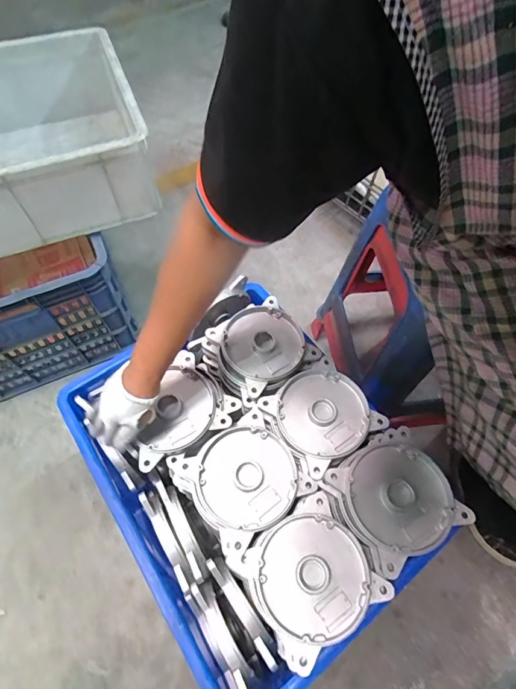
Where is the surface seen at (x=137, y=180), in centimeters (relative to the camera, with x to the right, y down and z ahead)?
(-24.0, -32.5, 77.0)

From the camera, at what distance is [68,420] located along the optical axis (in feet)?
2.039

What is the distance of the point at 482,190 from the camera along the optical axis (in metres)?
0.250

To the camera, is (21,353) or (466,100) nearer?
(466,100)

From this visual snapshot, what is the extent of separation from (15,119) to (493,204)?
124.4 cm

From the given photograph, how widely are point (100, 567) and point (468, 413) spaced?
0.761 metres

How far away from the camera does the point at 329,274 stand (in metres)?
1.180

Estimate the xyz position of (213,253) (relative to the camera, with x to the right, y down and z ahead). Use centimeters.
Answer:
(-4.8, -9.8, 41.8)

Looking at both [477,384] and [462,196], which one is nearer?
[462,196]

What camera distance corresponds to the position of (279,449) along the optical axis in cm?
58.0

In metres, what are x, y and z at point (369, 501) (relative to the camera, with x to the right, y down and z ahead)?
(0.154, 0.217, 0.535)

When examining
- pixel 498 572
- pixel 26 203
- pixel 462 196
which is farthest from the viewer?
pixel 498 572

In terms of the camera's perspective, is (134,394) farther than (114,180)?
No

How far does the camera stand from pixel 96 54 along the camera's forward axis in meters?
1.022

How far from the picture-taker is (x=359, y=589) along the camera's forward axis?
0.490m

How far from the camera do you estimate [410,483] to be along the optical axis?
21.66 inches

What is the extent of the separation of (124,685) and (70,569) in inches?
9.11

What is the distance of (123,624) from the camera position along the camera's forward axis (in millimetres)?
745

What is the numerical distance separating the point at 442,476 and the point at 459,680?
0.463 meters

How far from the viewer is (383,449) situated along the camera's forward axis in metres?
0.567

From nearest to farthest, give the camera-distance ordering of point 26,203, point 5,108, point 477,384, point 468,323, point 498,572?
point 468,323 < point 477,384 < point 26,203 < point 498,572 < point 5,108

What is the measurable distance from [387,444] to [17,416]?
87.3 centimetres

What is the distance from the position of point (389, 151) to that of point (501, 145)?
0.199 feet
